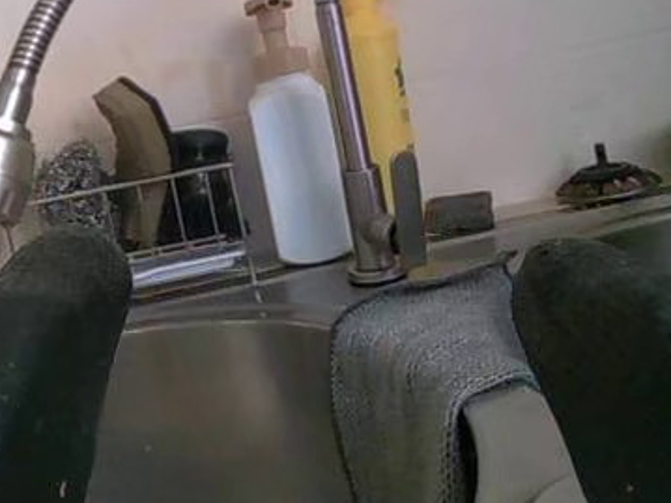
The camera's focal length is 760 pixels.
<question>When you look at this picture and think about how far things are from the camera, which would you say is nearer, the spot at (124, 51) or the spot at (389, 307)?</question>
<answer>Comparing the spot at (124, 51) and the spot at (389, 307), the smaller distance from the camera belongs to the spot at (389, 307).</answer>
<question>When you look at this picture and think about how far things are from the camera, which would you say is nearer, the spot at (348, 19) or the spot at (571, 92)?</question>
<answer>Comparing the spot at (348, 19) and the spot at (571, 92), the smaller distance from the camera belongs to the spot at (348, 19).</answer>
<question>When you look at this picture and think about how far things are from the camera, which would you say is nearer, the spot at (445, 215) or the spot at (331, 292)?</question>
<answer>Comparing the spot at (445, 215) and the spot at (331, 292), the smaller distance from the camera belongs to the spot at (331, 292).</answer>
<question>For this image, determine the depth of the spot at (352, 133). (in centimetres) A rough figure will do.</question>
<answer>Along the camera's viewing axis, the spot at (352, 133) is 49 cm out.</answer>
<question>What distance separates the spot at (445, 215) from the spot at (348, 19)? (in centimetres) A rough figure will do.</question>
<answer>In the real scene, the spot at (445, 215) and the spot at (348, 19) are separated by 17 cm, point to point.</answer>
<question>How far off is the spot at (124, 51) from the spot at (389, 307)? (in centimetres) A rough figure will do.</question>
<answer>The spot at (389, 307) and the spot at (124, 51) are 29 cm apart.</answer>
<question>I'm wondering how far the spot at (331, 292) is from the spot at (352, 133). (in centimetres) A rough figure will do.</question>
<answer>The real-world distance between the spot at (352, 133) and the spot at (331, 292) is approximately 10 cm.</answer>
